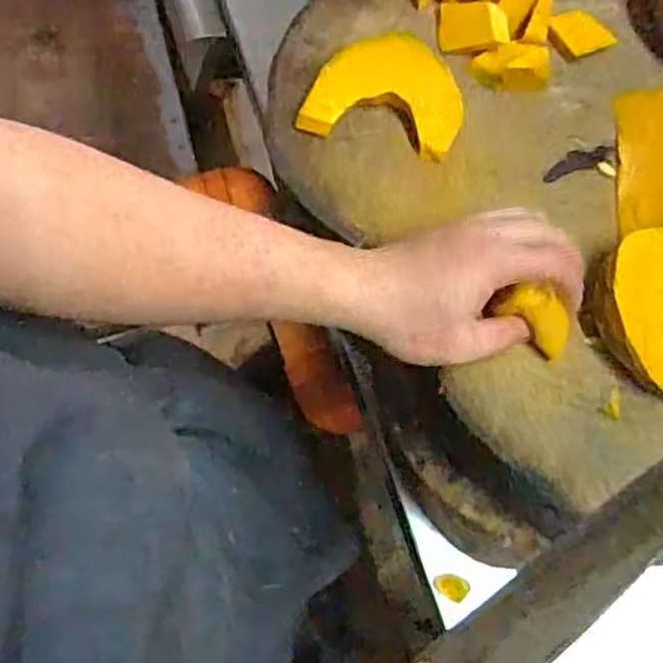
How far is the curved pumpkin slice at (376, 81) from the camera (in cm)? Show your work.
Edge pixels: (296, 114), (463, 113)
Real size: about 11.2 cm
Apparent size = sqrt((463 - 296)^2 + (114 - 113)^2) = 167 px
Focal length: about 740 px
Distance from the camera = focal length * real size / apparent size = 740 * 11.2 / 167 = 49.6 cm
